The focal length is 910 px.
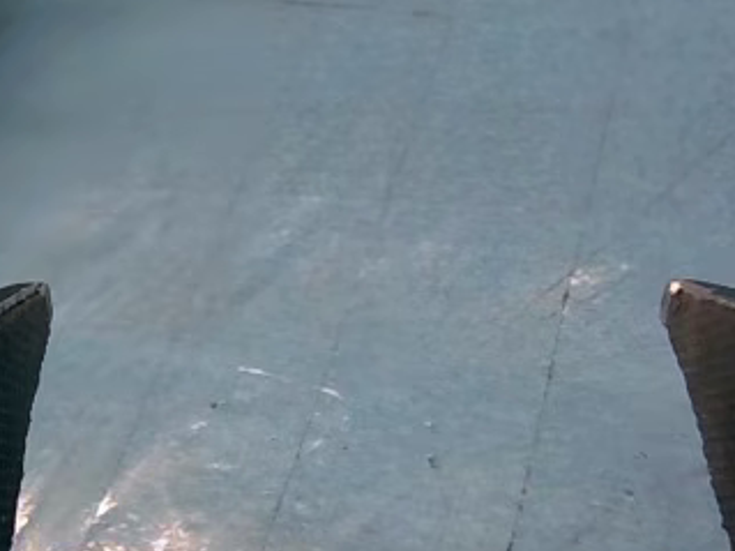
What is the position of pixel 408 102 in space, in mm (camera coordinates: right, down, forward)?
(8, -36, 190)

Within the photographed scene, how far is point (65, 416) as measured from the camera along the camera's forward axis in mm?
175

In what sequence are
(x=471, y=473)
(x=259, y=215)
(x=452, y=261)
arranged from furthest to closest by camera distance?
(x=259, y=215), (x=452, y=261), (x=471, y=473)

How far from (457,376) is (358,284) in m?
0.03

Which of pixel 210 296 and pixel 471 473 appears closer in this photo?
pixel 471 473

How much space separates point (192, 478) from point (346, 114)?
0.08 metres

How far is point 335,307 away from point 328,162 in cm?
3.6

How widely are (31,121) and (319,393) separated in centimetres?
12.6

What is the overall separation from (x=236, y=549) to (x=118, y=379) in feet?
0.15

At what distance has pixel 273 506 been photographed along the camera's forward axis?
0.497ft

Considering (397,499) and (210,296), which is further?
(210,296)

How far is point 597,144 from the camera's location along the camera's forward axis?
6.66 inches

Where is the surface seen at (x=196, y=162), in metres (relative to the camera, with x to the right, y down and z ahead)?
(-0.039, -0.025, 0.203)

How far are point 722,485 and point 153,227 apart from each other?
5.19 inches

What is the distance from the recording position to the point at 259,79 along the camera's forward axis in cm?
21.0

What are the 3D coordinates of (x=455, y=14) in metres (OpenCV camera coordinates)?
(0.019, -0.057, 0.199)

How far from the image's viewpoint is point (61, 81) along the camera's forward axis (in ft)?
0.78

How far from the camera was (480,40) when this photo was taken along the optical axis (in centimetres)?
19.3

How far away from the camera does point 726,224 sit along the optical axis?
0.502ft

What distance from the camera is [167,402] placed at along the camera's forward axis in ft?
0.56

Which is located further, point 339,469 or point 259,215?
point 259,215

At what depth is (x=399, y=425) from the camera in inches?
5.99

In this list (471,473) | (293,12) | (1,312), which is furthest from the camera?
(293,12)
